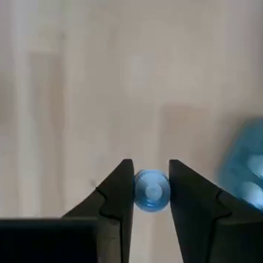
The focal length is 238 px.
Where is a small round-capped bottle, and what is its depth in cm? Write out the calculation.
Location: (152, 190)
Edges: (152, 212), (153, 169)
Span in pixels = sqrt((153 - 152)^2 + (212 - 169)^2) = 43 px
Actual span: about 1.6 cm
Distance from the camera = focal length * actual span / span in pixels = 238 * 1.6 / 43 = 8.9 cm
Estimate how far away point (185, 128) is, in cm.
23.8
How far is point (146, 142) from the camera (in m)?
0.239
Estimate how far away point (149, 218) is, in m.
0.254
